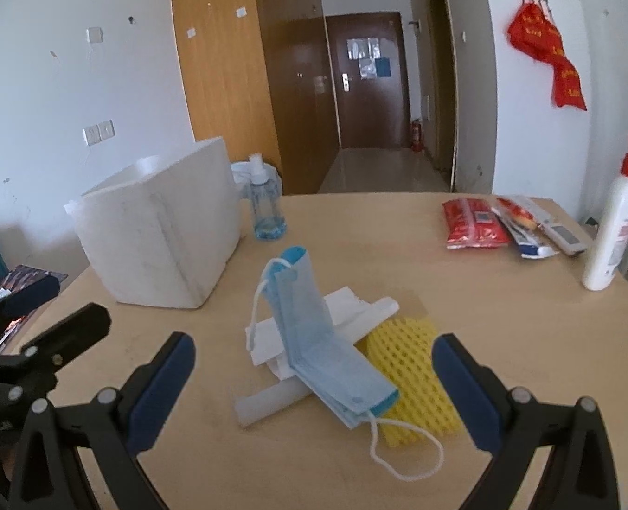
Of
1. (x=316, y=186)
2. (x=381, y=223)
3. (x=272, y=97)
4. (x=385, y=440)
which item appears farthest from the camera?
(x=316, y=186)

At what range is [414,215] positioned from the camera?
0.43 meters

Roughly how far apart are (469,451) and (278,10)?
2.26 metres

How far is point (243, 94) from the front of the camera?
145.2 centimetres

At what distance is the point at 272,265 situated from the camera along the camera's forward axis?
175 millimetres

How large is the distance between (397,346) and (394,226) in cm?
23.5

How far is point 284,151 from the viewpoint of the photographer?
5.618ft

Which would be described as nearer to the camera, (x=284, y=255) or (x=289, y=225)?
(x=284, y=255)

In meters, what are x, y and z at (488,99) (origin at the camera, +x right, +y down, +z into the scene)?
(0.982, -0.873, 1.200)

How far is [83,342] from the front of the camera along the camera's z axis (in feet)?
0.30

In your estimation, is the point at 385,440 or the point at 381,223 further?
the point at 381,223

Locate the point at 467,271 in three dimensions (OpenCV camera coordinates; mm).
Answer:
(179, 20, 297)

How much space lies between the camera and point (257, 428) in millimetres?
181

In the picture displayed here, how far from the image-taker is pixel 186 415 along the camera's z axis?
0.19 m

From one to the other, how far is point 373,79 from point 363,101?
347 millimetres

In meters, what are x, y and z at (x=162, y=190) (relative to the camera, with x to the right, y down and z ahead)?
(-0.143, -0.060, 0.236)

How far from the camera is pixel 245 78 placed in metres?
1.39

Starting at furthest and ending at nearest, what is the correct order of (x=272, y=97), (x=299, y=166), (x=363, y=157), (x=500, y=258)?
(x=363, y=157), (x=299, y=166), (x=272, y=97), (x=500, y=258)

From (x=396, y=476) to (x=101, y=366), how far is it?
1.009ft

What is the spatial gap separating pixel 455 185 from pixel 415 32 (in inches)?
89.59

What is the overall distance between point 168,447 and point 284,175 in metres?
1.68

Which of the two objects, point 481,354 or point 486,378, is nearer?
point 486,378

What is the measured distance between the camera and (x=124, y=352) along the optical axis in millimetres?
253
